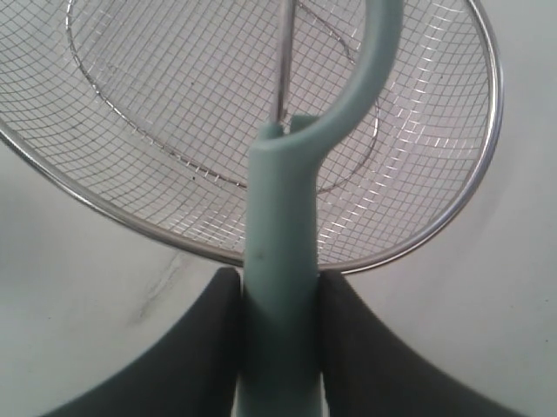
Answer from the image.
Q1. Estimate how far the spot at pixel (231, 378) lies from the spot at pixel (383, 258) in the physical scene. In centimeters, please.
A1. 11.5

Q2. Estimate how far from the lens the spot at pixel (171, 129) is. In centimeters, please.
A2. 26.3

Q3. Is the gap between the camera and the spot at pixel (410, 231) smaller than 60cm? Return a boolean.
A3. true

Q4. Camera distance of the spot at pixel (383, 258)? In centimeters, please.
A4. 20.1

